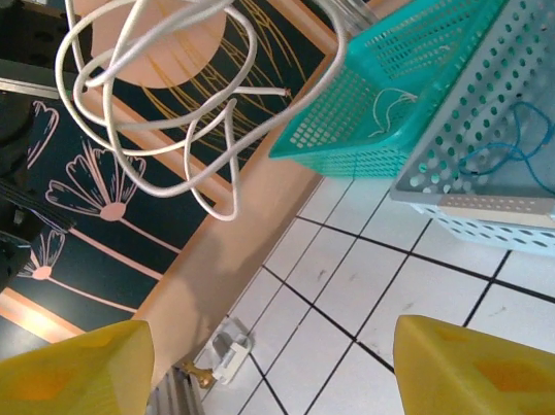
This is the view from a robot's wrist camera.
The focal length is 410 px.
<question>What's the distance from the claw tips to the light blue basket at column 533, row 59 in cm?</question>
<answer>Roughly 41.8 cm.</answer>
